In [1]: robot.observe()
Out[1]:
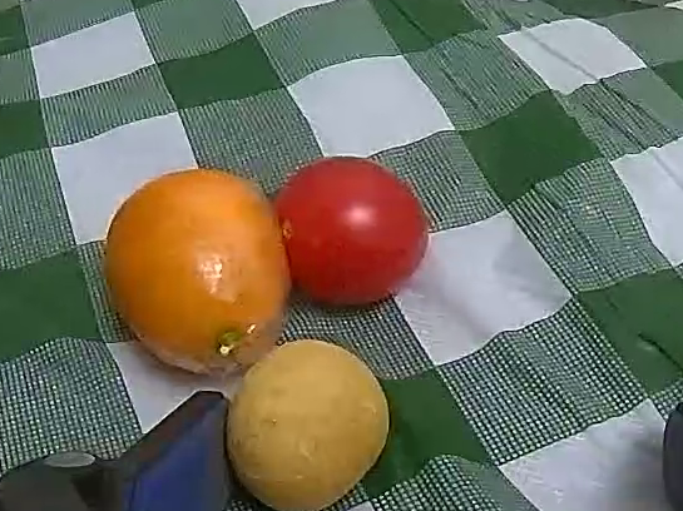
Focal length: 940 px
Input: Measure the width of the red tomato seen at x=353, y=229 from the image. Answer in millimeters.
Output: 28
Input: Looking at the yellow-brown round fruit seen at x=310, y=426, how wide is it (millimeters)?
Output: 25
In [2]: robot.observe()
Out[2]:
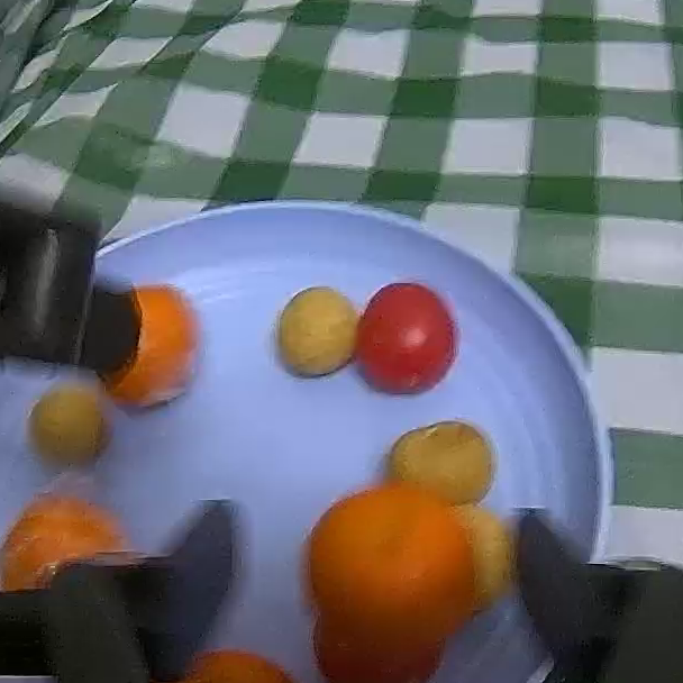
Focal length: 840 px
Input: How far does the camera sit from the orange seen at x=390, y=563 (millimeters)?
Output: 177
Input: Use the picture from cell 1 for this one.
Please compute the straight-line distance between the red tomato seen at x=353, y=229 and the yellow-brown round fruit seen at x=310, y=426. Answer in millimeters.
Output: 48
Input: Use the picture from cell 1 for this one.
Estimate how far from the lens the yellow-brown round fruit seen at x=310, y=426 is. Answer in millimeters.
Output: 137
